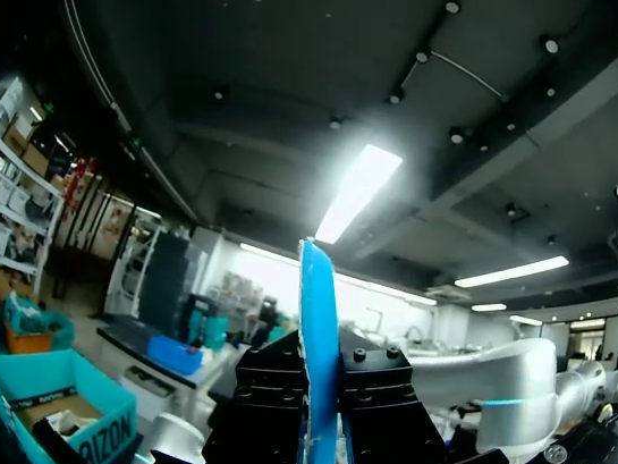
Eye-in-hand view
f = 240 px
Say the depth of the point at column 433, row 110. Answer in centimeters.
167.4 cm.

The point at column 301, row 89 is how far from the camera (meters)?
1.948 m.

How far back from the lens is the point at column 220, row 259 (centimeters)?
489.7 cm.

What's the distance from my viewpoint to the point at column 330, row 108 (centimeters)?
207.8 cm.

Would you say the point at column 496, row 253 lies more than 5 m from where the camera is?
No.

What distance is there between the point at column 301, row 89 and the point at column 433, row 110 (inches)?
47.4 in.

